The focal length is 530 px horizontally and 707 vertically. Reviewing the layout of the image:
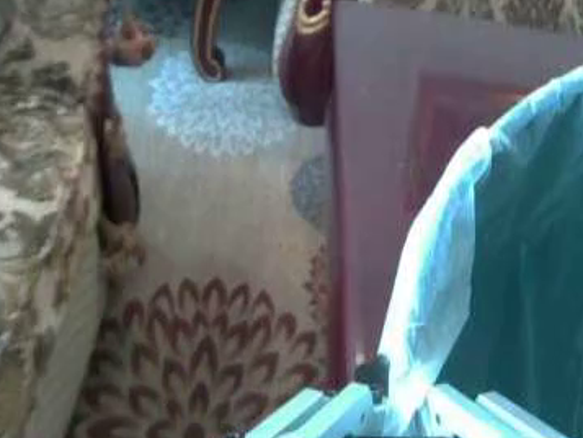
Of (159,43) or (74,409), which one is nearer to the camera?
(74,409)

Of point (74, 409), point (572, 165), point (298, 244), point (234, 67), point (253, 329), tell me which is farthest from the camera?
point (234, 67)

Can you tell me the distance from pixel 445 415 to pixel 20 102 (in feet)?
2.54

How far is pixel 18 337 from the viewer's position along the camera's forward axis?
61.3 cm

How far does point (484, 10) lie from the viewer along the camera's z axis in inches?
48.62

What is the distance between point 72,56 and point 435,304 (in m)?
0.76

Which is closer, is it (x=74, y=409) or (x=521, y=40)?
(x=521, y=40)

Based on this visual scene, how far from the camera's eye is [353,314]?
0.53m

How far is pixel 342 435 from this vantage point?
14.3cm

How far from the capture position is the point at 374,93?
0.75 m

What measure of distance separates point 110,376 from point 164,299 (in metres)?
0.16

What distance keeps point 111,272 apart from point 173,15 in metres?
0.91

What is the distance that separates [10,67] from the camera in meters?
0.81

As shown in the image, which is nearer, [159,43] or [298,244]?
[298,244]

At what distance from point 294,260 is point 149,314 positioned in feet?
1.05

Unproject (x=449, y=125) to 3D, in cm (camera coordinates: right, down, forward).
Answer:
(22.3, -10.0, 71.5)

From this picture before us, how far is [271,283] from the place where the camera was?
118.4 cm

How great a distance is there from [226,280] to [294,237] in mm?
180

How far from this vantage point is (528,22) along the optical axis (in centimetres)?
124.8

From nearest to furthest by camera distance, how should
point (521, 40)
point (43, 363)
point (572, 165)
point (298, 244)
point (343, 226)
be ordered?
point (572, 165) < point (343, 226) < point (43, 363) < point (521, 40) < point (298, 244)

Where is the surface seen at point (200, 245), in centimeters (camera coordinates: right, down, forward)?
(-19.9, 4.3, 123.2)

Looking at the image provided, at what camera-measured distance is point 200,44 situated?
58.54 inches

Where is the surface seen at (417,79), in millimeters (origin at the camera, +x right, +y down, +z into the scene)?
(192, -160, 778)
